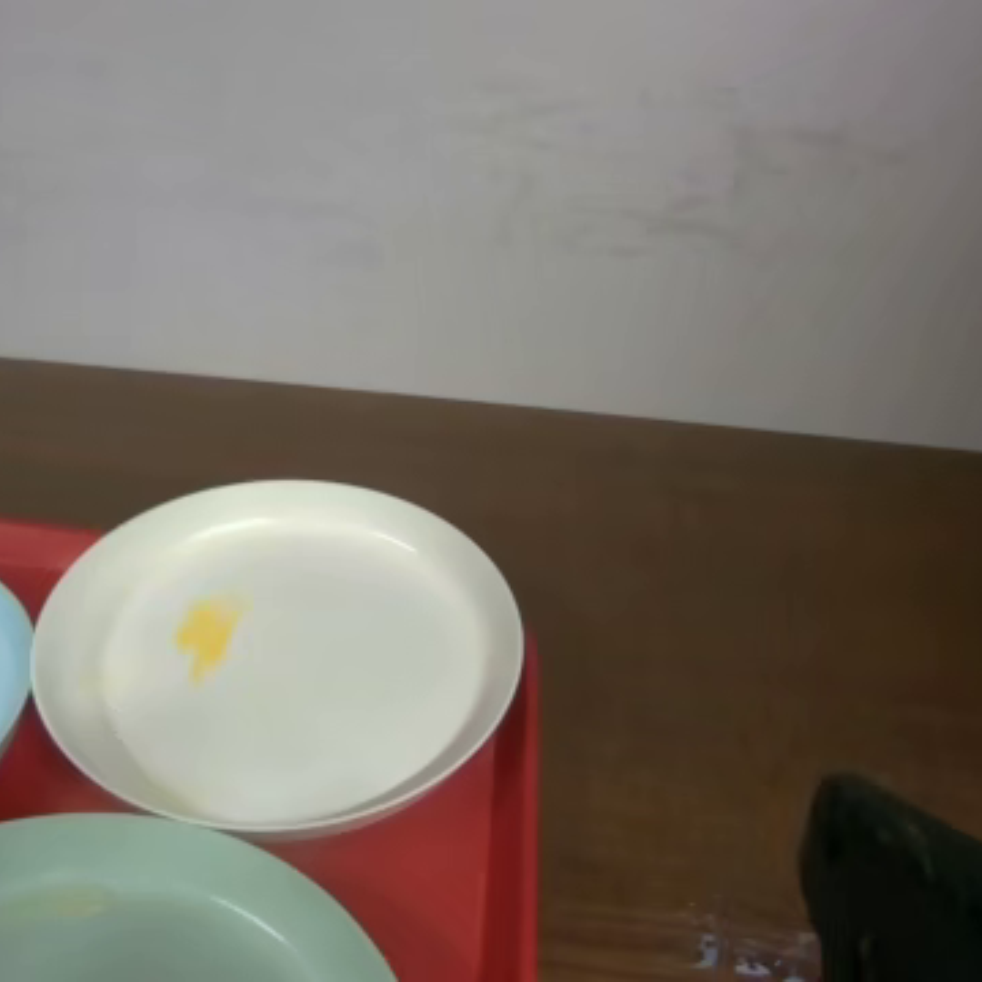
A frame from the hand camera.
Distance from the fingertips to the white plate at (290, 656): 26.4 centimetres.
